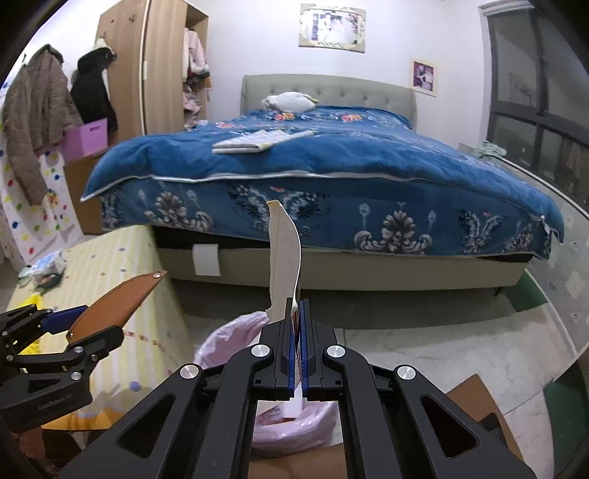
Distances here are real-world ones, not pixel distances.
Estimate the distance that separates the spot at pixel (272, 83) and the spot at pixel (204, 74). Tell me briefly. Close to 0.73 m.
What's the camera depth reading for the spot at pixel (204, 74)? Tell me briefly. 1.67 m or so.
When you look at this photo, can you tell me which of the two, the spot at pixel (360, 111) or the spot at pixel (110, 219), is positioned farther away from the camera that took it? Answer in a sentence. The farther one is the spot at pixel (360, 111).
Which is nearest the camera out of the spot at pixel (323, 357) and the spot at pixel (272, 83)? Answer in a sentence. That's the spot at pixel (323, 357).
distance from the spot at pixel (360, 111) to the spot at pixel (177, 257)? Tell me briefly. Looks like 2.01 m.
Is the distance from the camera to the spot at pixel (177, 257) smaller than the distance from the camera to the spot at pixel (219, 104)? yep
